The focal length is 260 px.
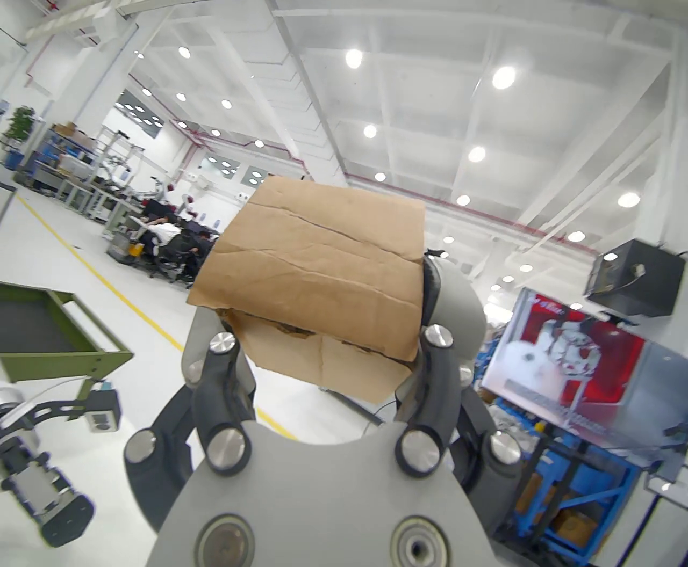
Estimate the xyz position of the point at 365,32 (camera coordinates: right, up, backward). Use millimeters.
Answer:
(503, 3223, -3192)

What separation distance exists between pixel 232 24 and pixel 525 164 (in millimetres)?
4904

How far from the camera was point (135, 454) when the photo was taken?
64 mm

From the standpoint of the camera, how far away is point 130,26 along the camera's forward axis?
431.4 centimetres

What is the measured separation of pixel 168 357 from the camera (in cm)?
234.5

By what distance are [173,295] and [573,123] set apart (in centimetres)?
610.4

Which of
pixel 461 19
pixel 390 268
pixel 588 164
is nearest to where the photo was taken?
pixel 390 268

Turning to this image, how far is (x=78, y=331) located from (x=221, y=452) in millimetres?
828

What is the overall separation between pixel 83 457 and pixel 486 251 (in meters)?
7.189

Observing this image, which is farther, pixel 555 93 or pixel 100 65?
pixel 100 65

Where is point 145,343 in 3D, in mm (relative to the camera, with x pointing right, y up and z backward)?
(-1706, -637, -2388)

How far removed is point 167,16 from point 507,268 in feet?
28.014

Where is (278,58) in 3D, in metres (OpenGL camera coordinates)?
(-0.757, 3.329, -3.782)

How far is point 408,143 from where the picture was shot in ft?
15.130

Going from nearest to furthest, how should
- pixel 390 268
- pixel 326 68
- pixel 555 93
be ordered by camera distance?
pixel 390 268 → pixel 555 93 → pixel 326 68

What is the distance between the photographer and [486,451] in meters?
0.067

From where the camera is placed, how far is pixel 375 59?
3.461 m

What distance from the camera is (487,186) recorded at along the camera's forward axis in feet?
15.005

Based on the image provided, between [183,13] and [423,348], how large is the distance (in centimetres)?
644.8

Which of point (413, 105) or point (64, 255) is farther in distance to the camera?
point (413, 105)

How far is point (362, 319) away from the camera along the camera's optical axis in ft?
0.273

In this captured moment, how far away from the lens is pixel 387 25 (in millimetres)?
2977

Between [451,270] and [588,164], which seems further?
[588,164]
